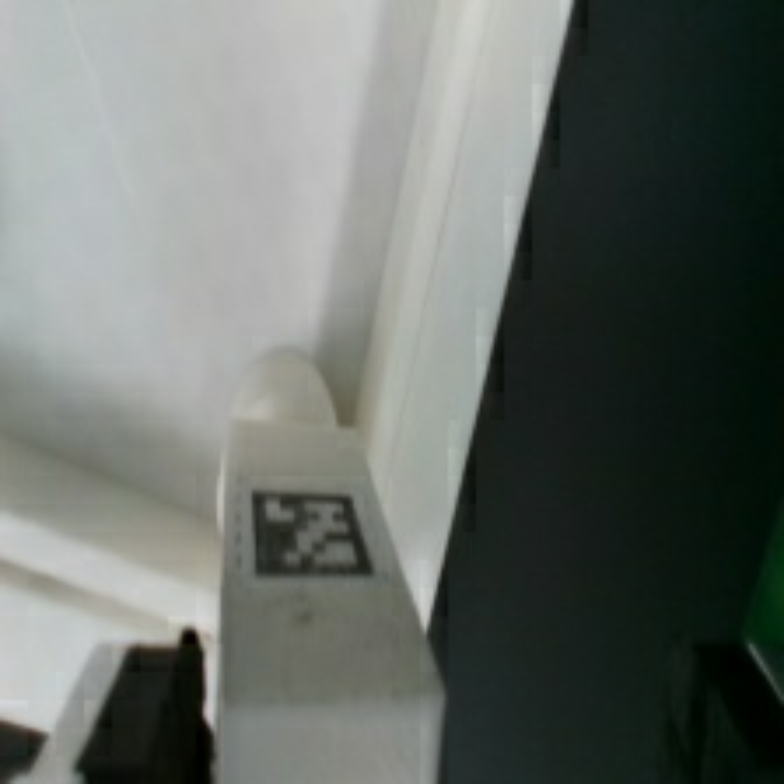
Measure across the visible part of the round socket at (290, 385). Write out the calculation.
True size ≈ 2.4 cm
Endpoints: (244, 383), (328, 387)
Size in the image = √((328 − 244)² + (387 − 383)²) = 84 px
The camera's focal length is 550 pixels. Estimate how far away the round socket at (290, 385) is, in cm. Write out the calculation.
Depth = focal length × true size / size in the image = 550 × 2.4 / 84 = 15.7 cm
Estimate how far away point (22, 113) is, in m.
0.139
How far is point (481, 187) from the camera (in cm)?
14.5
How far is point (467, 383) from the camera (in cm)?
15.3
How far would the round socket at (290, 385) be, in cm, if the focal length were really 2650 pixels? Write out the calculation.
Depth = focal length × true size / size in the image = 2650 × 2.4 / 84 = 75.7 cm
